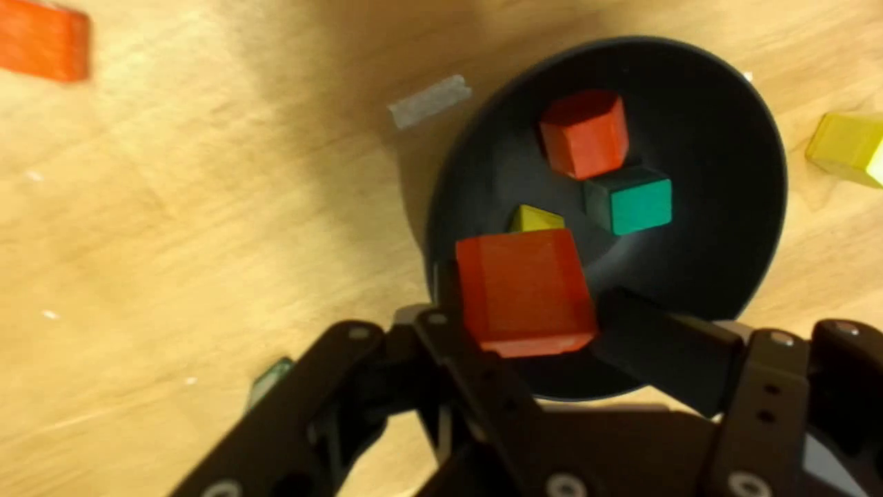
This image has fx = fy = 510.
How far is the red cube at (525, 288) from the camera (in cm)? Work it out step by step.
Real size ≈ 4.0 cm
Edges: (519, 232), (533, 356)
Size in pixels = √((533 - 519)² + (356 - 232)²) = 125 px
Depth = focal length · real size / size in pixels = 510 · 4.0 / 125 = 16.3 cm
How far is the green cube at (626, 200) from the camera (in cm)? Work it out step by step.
Real size ≈ 4.4 cm
Edges: (586, 206), (671, 194)
Size in pixels = √((671 - 586)² + (206 - 194)²) = 86 px
Depth = focal length · real size / size in pixels = 510 · 4.4 / 86 = 26.1 cm
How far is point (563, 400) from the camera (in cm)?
24.9
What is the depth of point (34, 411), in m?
0.281
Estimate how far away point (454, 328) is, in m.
0.120
